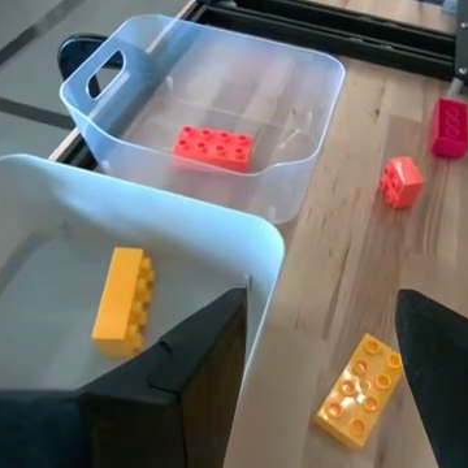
(1) Looking at the picture, what's the actual width of the yellow brick @ [359, 391]?
Solution: approximately 3.2 cm
(2) Which one is deeper in the image, the orange-red brick @ [216, 146] or the yellow brick @ [359, 391]?
Solution: the orange-red brick
(3) The yellow brick @ [359, 391] — real length?
Solution: approximately 6.5 cm
